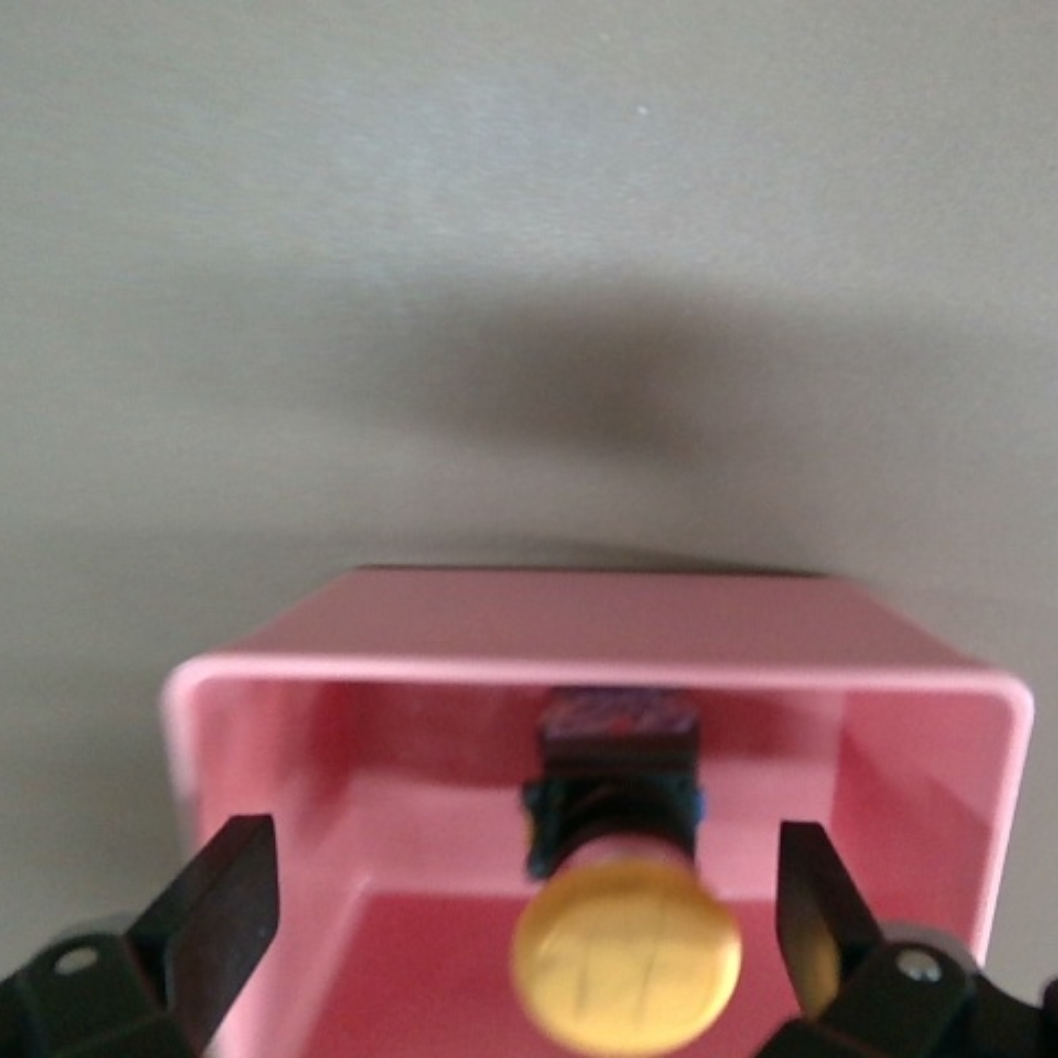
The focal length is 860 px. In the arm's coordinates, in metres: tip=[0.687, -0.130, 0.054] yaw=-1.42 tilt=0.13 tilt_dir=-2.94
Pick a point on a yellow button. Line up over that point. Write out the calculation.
Yellow button: at (624, 953)
Spot straight below the gripper: (535, 842)
Error right in the image: about 0.015 m
Error up in the image: about -0.006 m
Image right, in the arm's axes = (cos(yaw), sin(yaw)) = (cos(-1.42), sin(-1.42)) = (0.150, -0.989)
Image up, in the arm's axes = (-sin(yaw), cos(yaw)) = (0.989, 0.150)
Move = error right * image right + error up * image up = 0.015 * (0.150, -0.989) + (-0.006) * (0.989, 0.150) = (-0.004, -0.016) m
Target = tip + move = (0.687, -0.130) + (-0.004, -0.016) = (0.683, -0.146) m
Length of the move = sqrt((-0.004)^2 + (-0.016)^2) = 0.016 m
Lined up already (within 0.02 m)? 0.016 < 0.02, so yes
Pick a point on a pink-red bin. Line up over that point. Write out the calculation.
Pink-red bin: at (609, 662)
Spot straight below the gripper: (535, 842)
Error right in the image: about 0.014 m
Error up in the image: about 0.039 m
Image right, in the arm's axes = (cos(yaw), sin(yaw)) = (cos(-1.42), sin(-1.42)) = (0.150, -0.989)
Image up, in the arm's axes = (-sin(yaw), cos(yaw)) = (0.989, 0.150)
Move = error right * image right + error up * image up = 0.014 * (0.150, -0.989) + 0.039 * (0.989, 0.150) = (0.041, -0.008) m
Target = tip + move = (0.687, -0.130) + (0.041, -0.008) = (0.728, -0.138) m
Length of the move = sqrt(0.041^2 + (-0.008)^2) = 0.042 m
Lined up already (within 0.02 m)? 0.042 >= 0.02, so no
